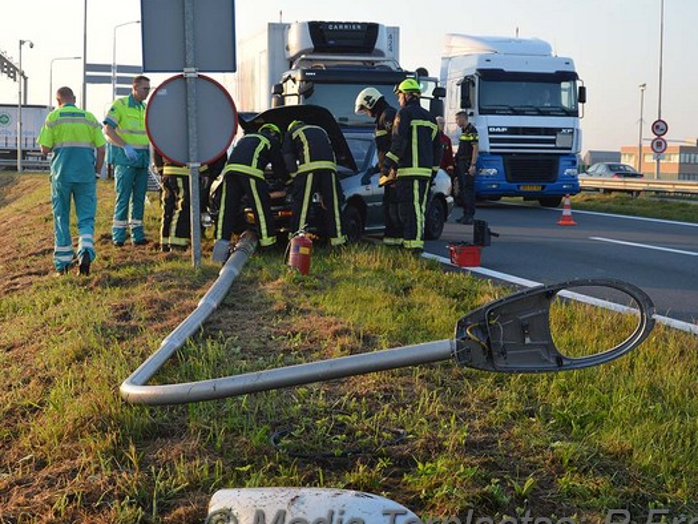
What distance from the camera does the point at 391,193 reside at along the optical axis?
35.3 ft

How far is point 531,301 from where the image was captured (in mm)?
3156

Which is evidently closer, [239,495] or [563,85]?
[239,495]

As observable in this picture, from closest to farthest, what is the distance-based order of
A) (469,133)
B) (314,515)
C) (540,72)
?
(314,515) < (469,133) < (540,72)

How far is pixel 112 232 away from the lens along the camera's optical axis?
1176cm

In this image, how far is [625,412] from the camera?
4.44m

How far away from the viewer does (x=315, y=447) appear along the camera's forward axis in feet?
13.4

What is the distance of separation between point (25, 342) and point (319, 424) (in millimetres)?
3185

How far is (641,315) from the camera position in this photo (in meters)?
3.23

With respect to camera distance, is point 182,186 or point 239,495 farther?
point 182,186

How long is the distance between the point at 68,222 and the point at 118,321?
297cm

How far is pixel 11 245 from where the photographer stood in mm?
13380

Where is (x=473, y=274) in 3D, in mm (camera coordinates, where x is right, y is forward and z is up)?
(1284, 9858, -130)

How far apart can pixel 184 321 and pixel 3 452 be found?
195 centimetres

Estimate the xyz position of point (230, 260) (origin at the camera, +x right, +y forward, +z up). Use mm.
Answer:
(-1033, 8447, 17)

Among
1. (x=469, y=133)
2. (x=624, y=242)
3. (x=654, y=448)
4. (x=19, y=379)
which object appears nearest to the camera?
(x=654, y=448)

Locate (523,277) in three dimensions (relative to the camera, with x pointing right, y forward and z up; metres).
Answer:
(1.78, 9.79, -0.16)

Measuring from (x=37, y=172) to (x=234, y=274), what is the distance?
32.2m

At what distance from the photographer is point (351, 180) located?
11585mm

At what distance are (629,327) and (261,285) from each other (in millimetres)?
3121

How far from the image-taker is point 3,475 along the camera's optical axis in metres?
4.02

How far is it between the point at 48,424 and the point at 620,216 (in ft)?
54.8

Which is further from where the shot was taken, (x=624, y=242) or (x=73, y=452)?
(x=624, y=242)
